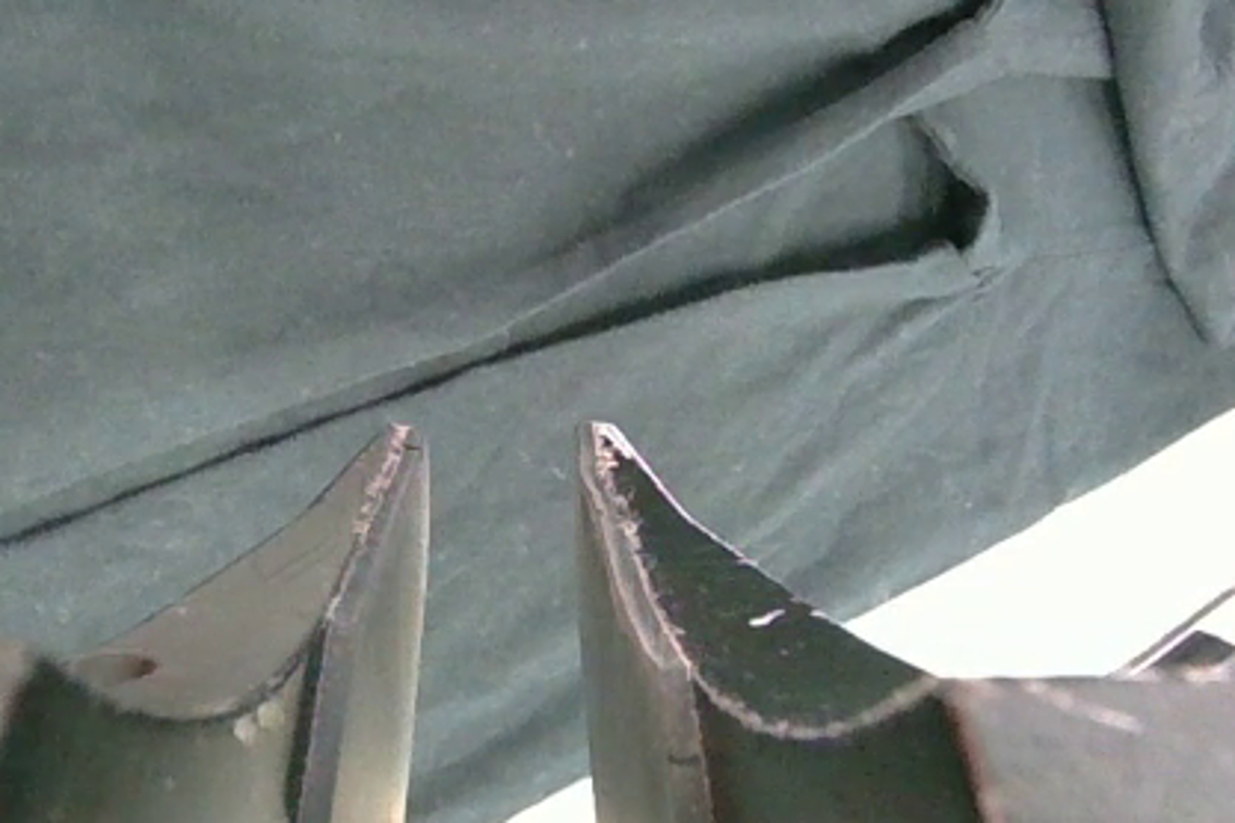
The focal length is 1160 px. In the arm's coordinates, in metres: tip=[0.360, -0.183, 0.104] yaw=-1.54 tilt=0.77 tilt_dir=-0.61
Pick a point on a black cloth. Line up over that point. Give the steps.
Black cloth: pixel (268, 158)
Going straight down, the gripper lands at: (286, 303)
Offset right in the picture ≈ -0.002 m
Offset up in the picture ≈ 0.027 m
Picture right, in the arm's axes = (cos(yaw), sin(yaw)) = (cos(-1.54), sin(-1.54)) = (0.031, -1.000)
Picture up, in the arm's axes = (-sin(yaw), cos(yaw)) = (1.000, 0.031)
Move = offset right × picture right + offset up × picture up = -0.002 × (0.031, -1.000) + 0.027 × (1.000, 0.031) = (0.027, 0.003) m
Goal = tip + move = (0.360, -0.183) + (0.027, 0.003) = (0.387, -0.180) m
Distance to move = √(0.027² + 0.003²) = 0.027 m
Already lined up (within 0.02 m)? 0.027 ≥ 0.02, so no
